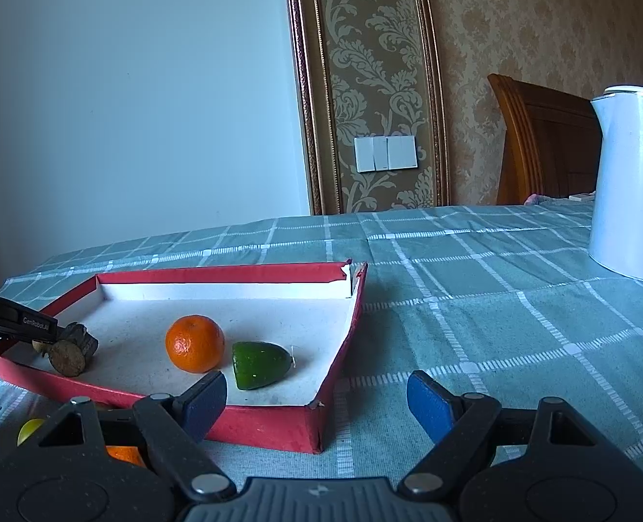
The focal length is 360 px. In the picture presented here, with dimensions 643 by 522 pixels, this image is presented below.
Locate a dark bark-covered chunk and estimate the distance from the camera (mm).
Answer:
(74, 350), 237 mm

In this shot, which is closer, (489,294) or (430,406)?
(430,406)

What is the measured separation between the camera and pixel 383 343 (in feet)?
0.876

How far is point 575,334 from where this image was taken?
241mm

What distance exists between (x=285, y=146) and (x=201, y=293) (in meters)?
0.650

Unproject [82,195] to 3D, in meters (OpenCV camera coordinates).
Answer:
(-0.628, -0.187, 0.802)

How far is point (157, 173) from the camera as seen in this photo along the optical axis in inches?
33.45

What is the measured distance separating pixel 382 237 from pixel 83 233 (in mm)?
790

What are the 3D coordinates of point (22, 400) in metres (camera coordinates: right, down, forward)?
(-0.255, 0.112, 0.213)

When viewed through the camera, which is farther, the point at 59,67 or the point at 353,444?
the point at 59,67

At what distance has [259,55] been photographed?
828 millimetres

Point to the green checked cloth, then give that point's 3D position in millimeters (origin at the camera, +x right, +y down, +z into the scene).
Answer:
(515, 330), at (157, 54, 261)

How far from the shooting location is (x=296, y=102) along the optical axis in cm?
89.0

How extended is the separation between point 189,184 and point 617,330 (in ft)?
2.999

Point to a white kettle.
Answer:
(642,185)

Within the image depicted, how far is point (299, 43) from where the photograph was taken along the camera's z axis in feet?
2.532

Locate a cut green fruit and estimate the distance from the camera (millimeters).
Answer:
[258,364], 220 millimeters

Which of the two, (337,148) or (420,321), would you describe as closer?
(420,321)

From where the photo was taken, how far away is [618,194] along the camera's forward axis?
12.88 inches

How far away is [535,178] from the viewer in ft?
3.181

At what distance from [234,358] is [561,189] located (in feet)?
4.046
